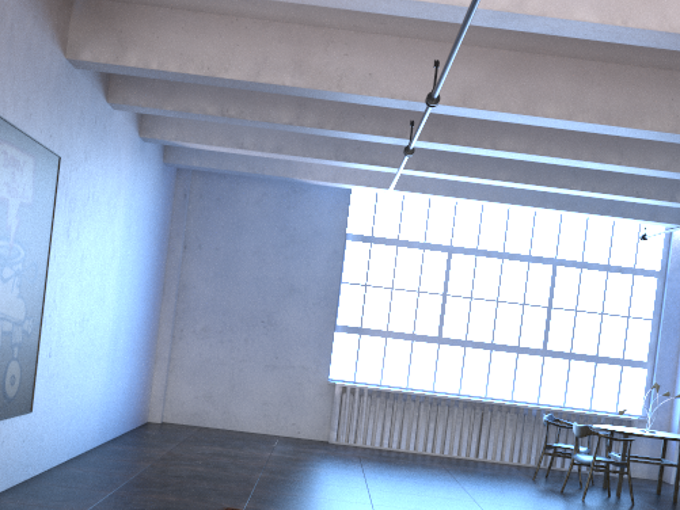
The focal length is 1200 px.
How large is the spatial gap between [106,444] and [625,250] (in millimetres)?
8141

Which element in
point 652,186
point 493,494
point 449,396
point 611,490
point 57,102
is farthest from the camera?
point 449,396

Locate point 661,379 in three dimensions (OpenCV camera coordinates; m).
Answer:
(4.62, 1.78, 17.14)

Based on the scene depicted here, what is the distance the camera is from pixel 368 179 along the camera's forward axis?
15677mm

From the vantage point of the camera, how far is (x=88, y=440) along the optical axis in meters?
12.5

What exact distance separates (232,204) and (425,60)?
769 centimetres

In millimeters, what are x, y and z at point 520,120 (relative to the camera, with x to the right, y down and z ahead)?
(1496, -1112, 10127)

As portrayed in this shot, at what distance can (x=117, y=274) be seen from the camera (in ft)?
43.3

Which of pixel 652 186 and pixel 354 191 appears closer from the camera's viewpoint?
pixel 652 186

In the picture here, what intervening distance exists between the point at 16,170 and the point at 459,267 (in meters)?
9.55

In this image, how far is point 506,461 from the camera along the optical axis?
16803 mm

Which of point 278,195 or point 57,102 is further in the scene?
point 278,195

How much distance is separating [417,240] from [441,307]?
40.1 inches

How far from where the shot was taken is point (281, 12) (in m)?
9.65

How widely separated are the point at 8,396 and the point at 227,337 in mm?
8090

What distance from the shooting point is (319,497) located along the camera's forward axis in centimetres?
1101

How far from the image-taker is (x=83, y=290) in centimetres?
1150

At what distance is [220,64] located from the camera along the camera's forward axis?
32.5 feet

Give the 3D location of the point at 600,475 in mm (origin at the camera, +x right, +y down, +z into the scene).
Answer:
(3679, 3106, 16727)

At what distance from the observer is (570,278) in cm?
1734

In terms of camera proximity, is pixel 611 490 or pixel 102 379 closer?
pixel 102 379

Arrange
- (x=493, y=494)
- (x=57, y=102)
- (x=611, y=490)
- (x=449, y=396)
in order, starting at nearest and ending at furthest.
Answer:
(x=57, y=102) < (x=493, y=494) < (x=611, y=490) < (x=449, y=396)

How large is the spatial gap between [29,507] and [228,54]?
3.92 m
